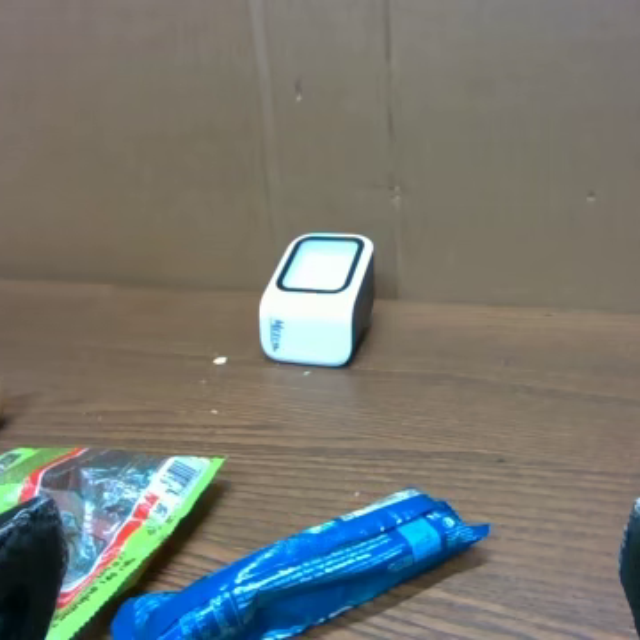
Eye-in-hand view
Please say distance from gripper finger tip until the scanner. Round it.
43 cm.

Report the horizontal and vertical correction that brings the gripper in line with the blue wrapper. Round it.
Left 2 cm, then down 15 cm.

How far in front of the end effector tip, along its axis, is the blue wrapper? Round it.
13 cm.

